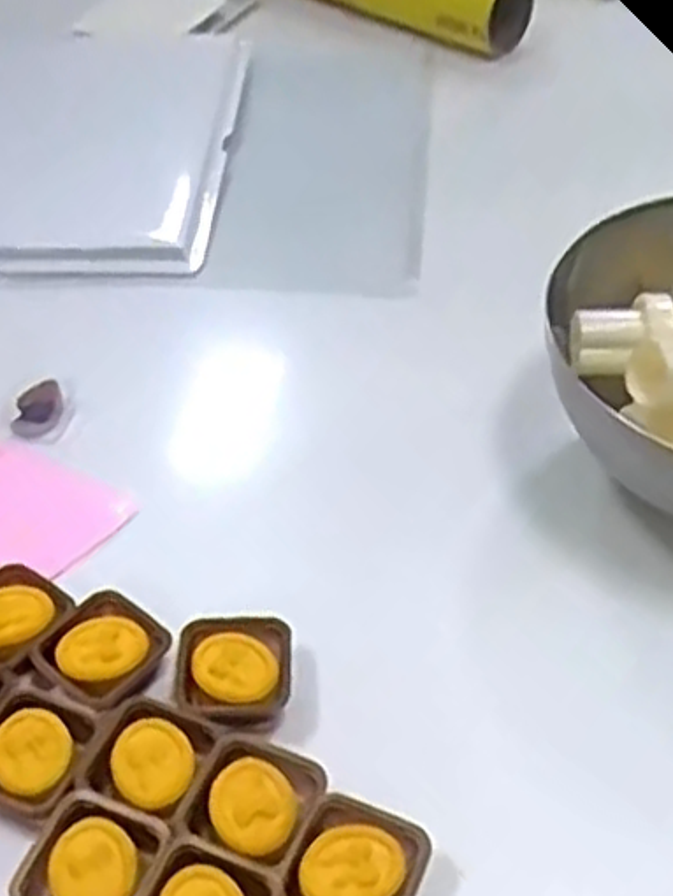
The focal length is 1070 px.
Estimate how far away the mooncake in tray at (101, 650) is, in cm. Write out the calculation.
Edge pixels: (140, 608), (67, 696)
True size ~ 6.7 cm
Size in the image = sqrt((140 - 67)**2 + (696 - 608)**2) = 114 px
Depth = focal length * true size / size in the image = 1070 * 6.7 / 114 = 62.9 cm
